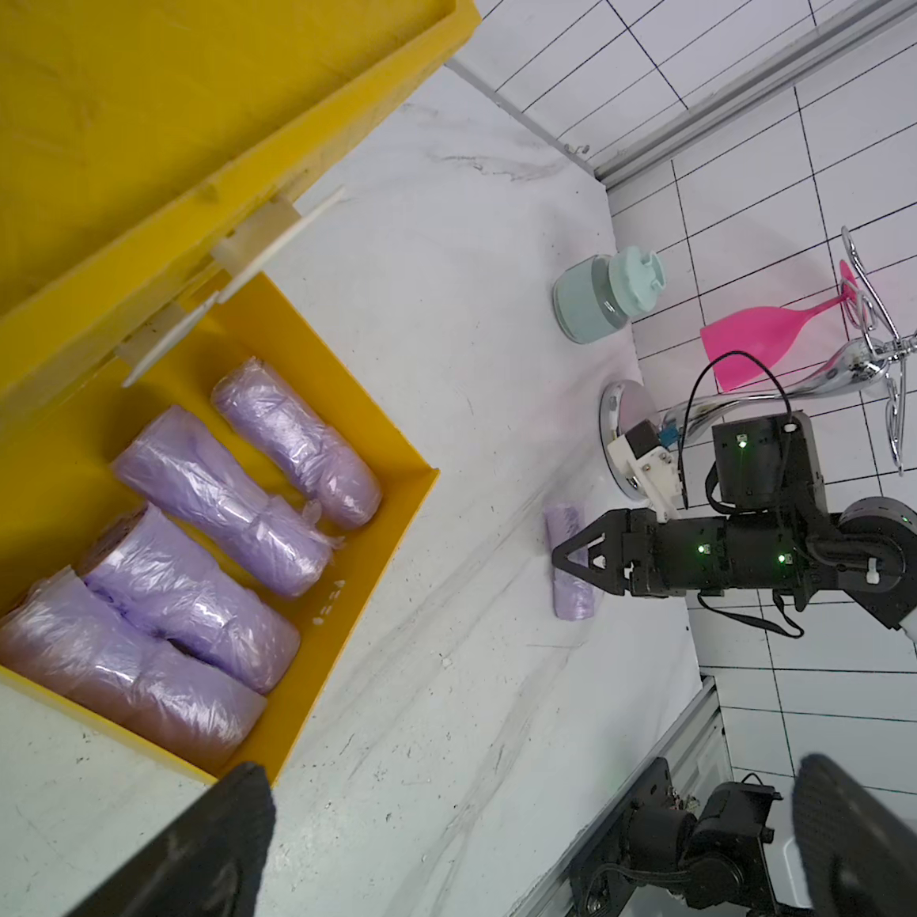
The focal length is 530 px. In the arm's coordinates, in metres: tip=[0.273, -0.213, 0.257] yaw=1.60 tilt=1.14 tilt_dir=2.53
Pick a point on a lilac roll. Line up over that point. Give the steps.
Lilac roll: pixel (274, 420)
Where the gripper would land: (129, 728)
Offset right in the picture ≈ 0.046 m
Offset up in the picture ≈ 0.143 m
Picture right, in the arm's axes = (cos(yaw), sin(yaw)) = (cos(1.60), sin(1.60)) = (-0.029, 1.000)
Picture up, in the arm's axes = (-sin(yaw), cos(yaw)) = (-1.000, -0.029)
Move = offset right · picture right + offset up · picture up = 0.046 · (-0.029, 1.000) + 0.143 · (-1.000, -0.029) = (-0.144, 0.042) m
Goal = tip + move = (0.273, -0.213) + (-0.144, 0.042) = (0.129, -0.171) m
Length of the move = √((-0.144)² + 0.042²) = 0.150 m
Lined up to begin with (within 0.02 m)? 0.150 ≥ 0.02, so no
